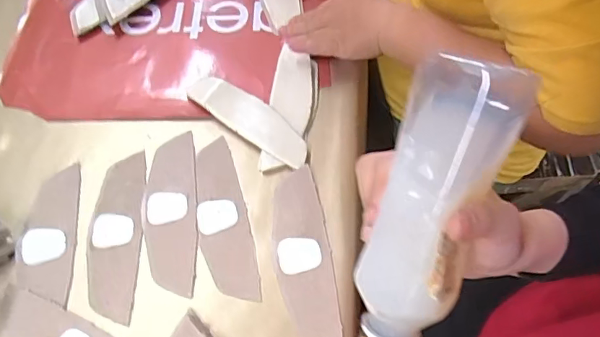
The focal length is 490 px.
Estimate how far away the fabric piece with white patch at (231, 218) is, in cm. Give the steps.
Edges: (210, 142), (245, 301)
Real size: about 16.0 cm
Size in the image = sqrt((245 - 210)^2 + (301 - 142)^2) = 163 px
Depth = focal length * real size / size in the image = 490 * 16.0 / 163 = 48.1 cm
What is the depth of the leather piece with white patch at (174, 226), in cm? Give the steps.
Edges: (184, 133), (184, 298)
Real size: about 16.3 cm
Size in the image = 298 - 133 = 165 px
Depth = focal length * real size / size in the image = 490 * 16.3 / 165 = 48.4 cm
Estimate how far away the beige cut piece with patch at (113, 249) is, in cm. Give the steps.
Edges: (131, 155), (116, 323)
Real size: about 16.4 cm
Size in the image = sqrt((131 - 116)^2 + (323 - 155)^2) = 169 px
Depth = focal length * real size / size in the image = 490 * 16.4 / 169 = 47.6 cm
